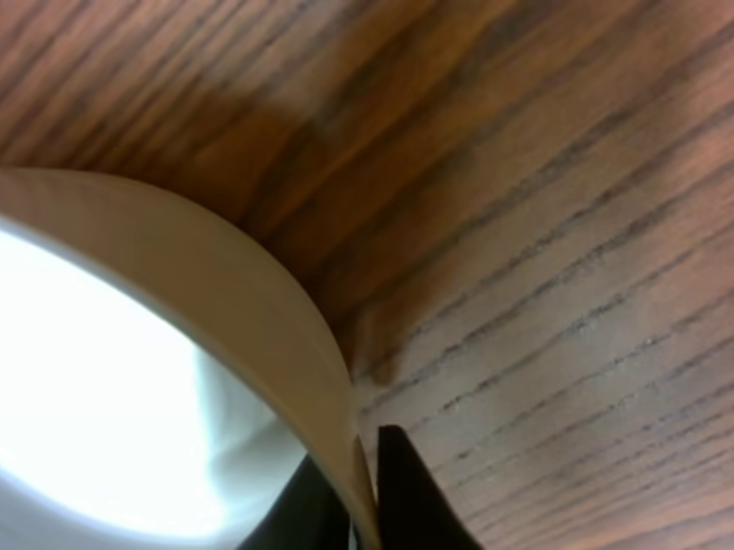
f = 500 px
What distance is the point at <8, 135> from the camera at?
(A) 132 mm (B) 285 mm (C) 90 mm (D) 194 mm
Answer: C
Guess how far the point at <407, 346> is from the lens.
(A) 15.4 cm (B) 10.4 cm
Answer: B
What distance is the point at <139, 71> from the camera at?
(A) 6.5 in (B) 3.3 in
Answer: B
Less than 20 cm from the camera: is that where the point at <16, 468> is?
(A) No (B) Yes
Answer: B
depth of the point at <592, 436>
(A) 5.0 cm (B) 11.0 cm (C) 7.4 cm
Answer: B
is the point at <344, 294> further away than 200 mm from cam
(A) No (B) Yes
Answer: A
